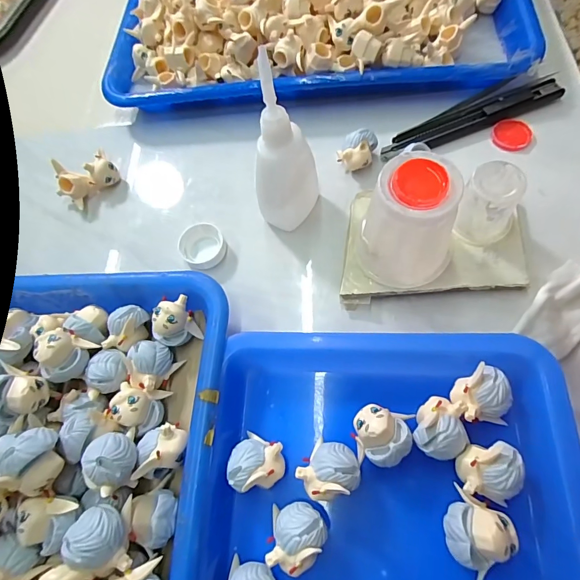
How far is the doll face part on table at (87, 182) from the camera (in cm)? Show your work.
Opposite edges: (57, 190), (121, 177)
Physical size parallel to the image plane ≈ 5.0 cm
Size in the image = √((121 − 57)² + (190 − 177)²) = 65 px
Focal length ≈ 370 px
Depth = focal length × physical size ÷ size in the image = 370 × 5.0 ÷ 65 = 28.5 cm
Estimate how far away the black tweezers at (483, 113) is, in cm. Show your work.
Opposite edges: (380, 151), (558, 84)
Physical size parallel to the image plane ≈ 13.8 cm
Size in the image = √((558 − 380)² + (151 − 84)²) = 190 px
Depth = focal length × physical size ÷ size in the image = 370 × 13.8 ÷ 190 = 26.9 cm
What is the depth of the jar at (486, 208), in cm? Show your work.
Opposite edges: (506, 161), (473, 244)
Physical size parallel to the image plane ≈ 5.2 cm
Size in the image = √((506 − 473)² + (244 − 161)²) = 89 px
Depth = focal length × physical size ÷ size in the image = 370 × 5.2 ÷ 89 = 21.6 cm
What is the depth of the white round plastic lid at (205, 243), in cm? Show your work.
Opposite edges: (178, 246), (227, 246)
Physical size parallel to the image plane ≈ 3.3 cm
Size in the image = 227 − 178 = 49 px
Depth = focal length × physical size ÷ size in the image = 370 × 3.3 ÷ 49 = 24.9 cm
